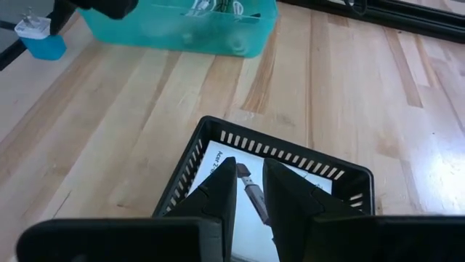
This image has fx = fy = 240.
### Please tell me the depth of the small blue-and-white USB charger block as seen from the camera.
About 28.2 cm

### Lining up with the small blue-and-white USB charger block — what's the left/right and up/down move for the gripper?
23.5 cm to the left; 5.0 cm up

### Looking at the image, is the black basket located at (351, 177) situated on the gripper's left or right?
Right

